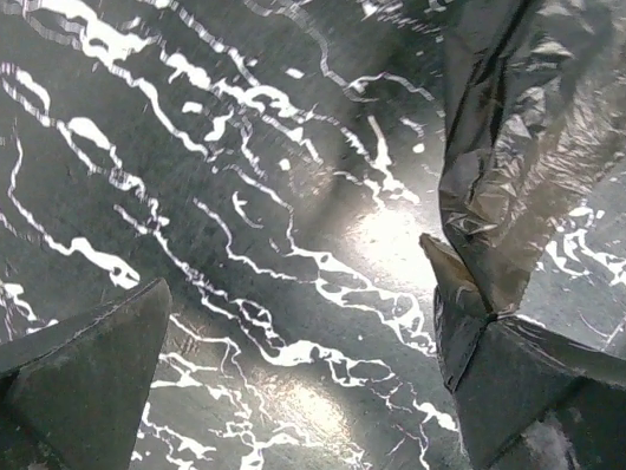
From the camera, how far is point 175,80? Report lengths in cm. 28.7
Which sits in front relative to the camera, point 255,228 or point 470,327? point 470,327
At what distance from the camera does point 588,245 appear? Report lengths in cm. 32.8
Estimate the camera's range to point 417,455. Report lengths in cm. 31.1
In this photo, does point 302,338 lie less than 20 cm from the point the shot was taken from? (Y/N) N
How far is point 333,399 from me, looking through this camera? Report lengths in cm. 30.3
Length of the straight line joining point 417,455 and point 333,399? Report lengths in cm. 7.1
